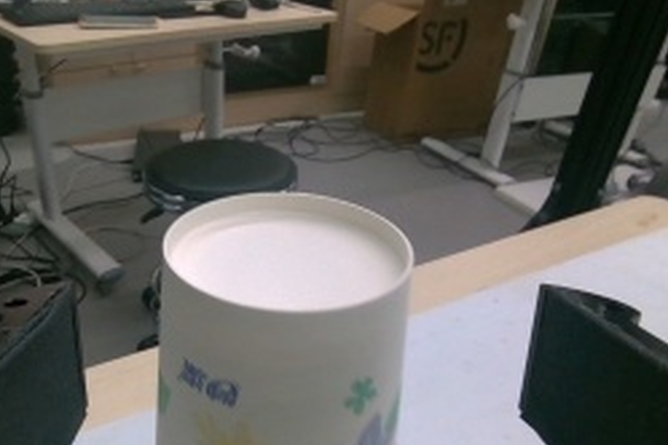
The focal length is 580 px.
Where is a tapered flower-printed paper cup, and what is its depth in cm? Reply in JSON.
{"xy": [288, 264], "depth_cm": 11.9}
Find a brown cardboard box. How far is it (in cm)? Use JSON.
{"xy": [443, 38], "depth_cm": 234.1}
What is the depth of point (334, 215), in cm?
13.9
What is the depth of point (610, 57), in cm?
117.9
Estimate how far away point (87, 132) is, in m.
1.71
